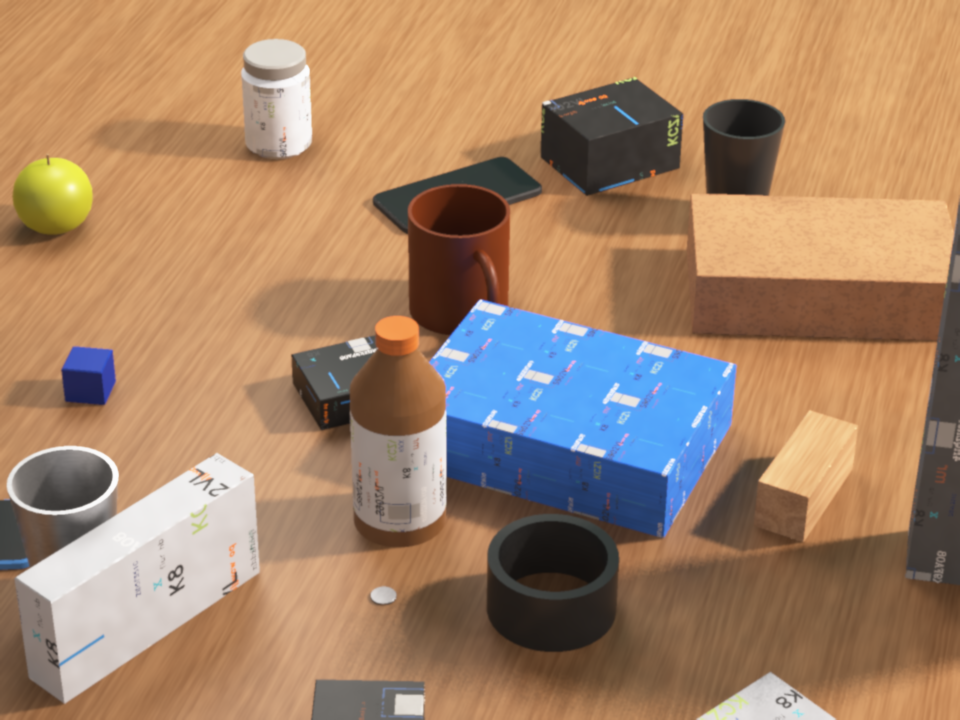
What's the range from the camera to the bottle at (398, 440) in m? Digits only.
1.57

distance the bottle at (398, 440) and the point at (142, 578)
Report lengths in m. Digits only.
0.20

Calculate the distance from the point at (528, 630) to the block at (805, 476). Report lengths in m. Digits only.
0.25

